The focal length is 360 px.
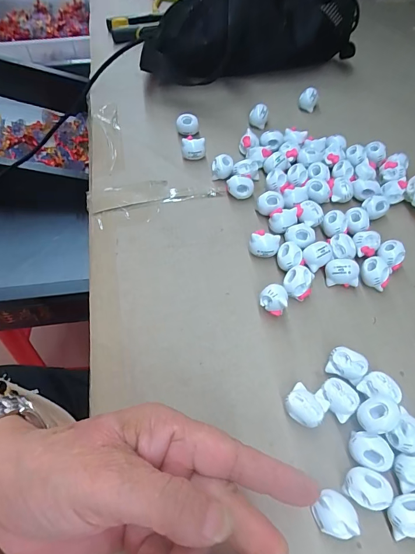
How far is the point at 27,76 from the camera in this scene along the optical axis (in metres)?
0.685

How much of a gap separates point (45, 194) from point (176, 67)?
1.022 ft

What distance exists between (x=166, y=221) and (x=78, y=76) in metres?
0.557

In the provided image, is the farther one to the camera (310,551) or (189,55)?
(189,55)

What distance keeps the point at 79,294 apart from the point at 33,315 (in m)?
0.119

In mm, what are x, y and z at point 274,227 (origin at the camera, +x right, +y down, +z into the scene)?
(60, -45, 322)

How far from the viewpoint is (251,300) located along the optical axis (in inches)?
11.58

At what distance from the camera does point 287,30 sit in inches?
17.46

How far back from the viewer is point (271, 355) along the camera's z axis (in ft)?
0.895

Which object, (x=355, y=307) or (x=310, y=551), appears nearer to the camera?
(x=310, y=551)

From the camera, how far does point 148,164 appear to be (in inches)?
14.92

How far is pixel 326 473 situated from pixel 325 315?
11.5 cm

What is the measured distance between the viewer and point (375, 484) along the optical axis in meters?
0.210

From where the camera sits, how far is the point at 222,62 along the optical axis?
0.443 m

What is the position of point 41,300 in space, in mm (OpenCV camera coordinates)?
(-213, 30, 455)

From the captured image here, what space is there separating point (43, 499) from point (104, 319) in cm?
15.1

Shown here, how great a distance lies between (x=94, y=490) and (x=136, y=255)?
205mm

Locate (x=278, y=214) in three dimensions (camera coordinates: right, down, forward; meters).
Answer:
(0.063, -0.055, 0.315)

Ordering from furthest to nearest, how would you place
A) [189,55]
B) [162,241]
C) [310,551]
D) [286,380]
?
1. [189,55]
2. [162,241]
3. [286,380]
4. [310,551]

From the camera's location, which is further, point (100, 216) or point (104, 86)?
point (104, 86)

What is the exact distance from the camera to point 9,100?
716mm

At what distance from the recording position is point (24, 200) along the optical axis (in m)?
0.620

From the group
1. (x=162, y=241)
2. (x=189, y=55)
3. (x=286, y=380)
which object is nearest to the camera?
(x=286, y=380)
